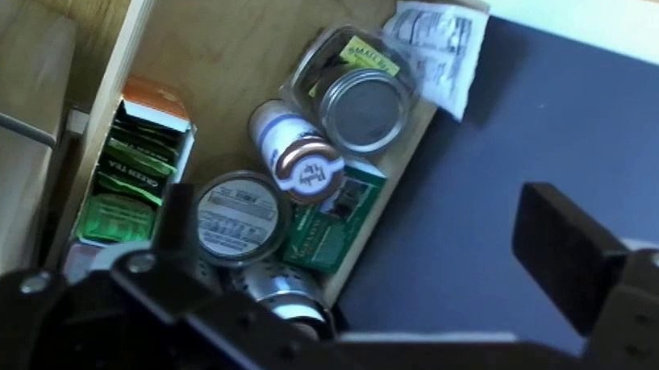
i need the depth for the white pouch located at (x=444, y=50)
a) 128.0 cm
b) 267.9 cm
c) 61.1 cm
c)
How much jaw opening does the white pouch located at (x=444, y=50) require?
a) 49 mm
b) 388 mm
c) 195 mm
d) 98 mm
d)
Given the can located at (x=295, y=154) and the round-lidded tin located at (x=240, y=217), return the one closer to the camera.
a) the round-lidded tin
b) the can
b)
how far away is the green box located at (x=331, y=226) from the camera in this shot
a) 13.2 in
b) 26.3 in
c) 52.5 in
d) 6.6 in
b)
